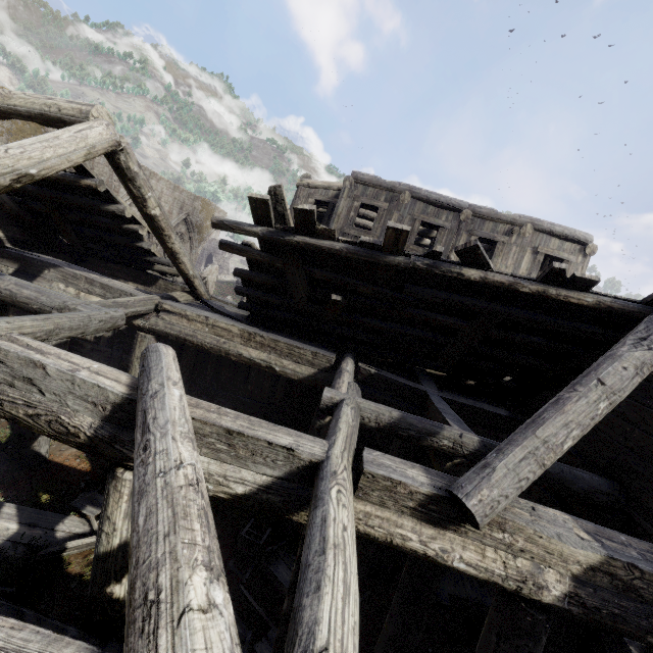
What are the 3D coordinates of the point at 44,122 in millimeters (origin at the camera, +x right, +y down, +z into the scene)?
(-4469, -3224, 5172)

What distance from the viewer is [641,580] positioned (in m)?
3.34

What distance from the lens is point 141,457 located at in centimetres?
232

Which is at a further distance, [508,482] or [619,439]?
[619,439]

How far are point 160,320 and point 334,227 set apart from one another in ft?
23.6

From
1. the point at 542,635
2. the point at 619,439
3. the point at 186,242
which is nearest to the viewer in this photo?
the point at 542,635

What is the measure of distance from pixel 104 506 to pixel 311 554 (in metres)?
2.88

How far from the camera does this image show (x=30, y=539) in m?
6.57

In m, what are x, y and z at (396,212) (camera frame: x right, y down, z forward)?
(2.59, -4.22, 12.11)

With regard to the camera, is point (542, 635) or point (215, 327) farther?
point (215, 327)

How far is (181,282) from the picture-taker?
23.5m

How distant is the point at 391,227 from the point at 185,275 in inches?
227

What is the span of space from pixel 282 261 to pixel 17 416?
451cm

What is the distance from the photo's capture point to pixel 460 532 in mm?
3475

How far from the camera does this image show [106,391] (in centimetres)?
360

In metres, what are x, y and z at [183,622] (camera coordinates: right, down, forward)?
(-0.58, 1.19, 1.31)

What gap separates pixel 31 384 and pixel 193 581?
3553mm

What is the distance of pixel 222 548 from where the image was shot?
25.4ft

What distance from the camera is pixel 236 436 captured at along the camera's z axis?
11.6 feet

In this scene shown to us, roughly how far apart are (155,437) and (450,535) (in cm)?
313

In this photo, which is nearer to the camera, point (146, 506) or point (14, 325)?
point (146, 506)

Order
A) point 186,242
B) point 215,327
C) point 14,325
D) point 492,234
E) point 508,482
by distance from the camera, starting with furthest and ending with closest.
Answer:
1. point 186,242
2. point 492,234
3. point 215,327
4. point 14,325
5. point 508,482

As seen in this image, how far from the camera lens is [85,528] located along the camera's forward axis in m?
7.44
